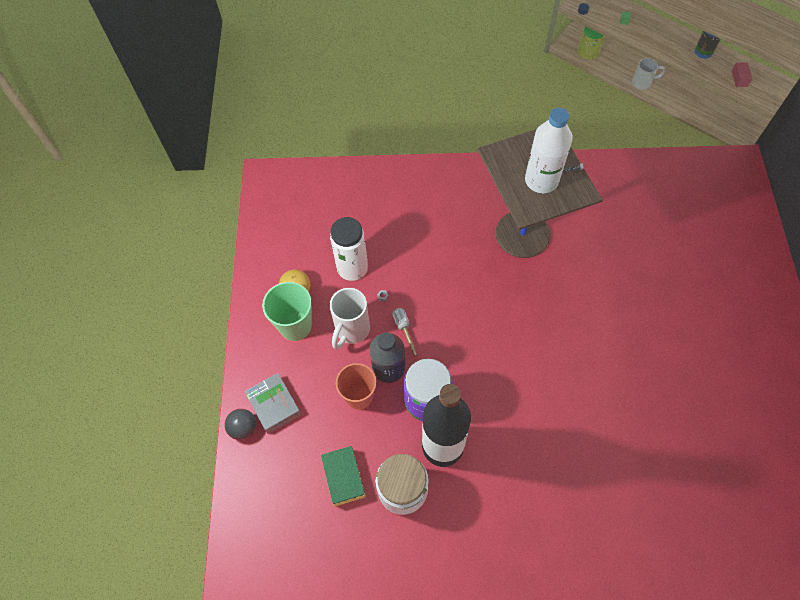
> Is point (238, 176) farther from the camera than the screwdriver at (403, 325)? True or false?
True
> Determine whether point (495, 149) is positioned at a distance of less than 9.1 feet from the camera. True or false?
True
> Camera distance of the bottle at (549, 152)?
3.8 feet
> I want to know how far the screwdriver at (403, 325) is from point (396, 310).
0.1 feet
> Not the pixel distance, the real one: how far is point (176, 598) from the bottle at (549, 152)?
4.8 feet
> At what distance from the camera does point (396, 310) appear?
4.5 feet
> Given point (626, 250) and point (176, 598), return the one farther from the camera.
Point (176, 598)
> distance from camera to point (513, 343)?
4.5 feet
